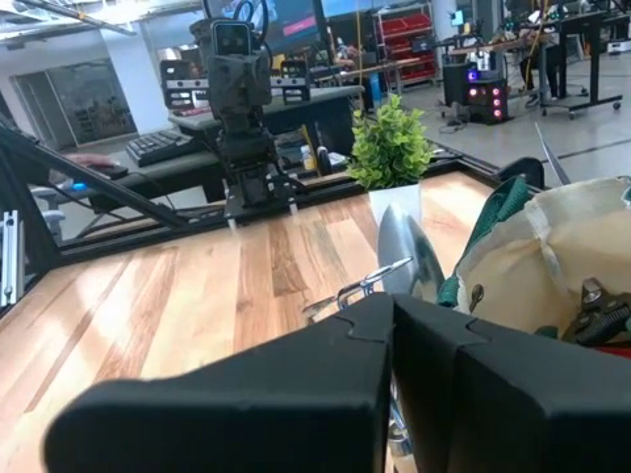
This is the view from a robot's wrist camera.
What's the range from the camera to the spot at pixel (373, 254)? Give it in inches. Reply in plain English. The z-distance from the camera to the spot at pixel (373, 254) is 21.1 in.
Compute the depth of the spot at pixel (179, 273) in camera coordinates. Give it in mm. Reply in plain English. The spot at pixel (179, 273) sits 609 mm from the camera.
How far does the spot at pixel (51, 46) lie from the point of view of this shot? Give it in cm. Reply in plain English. The distance from the camera to the spot at pixel (51, 46) is 443.1 cm.
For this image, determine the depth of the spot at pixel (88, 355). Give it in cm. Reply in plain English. The range from the camera to the spot at pixel (88, 355) is 46.0 cm.
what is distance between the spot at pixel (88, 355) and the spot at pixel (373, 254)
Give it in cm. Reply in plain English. Straight-line distance, the spot at pixel (88, 355) to the spot at pixel (373, 254): 33.3 cm.
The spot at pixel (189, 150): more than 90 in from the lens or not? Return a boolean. False
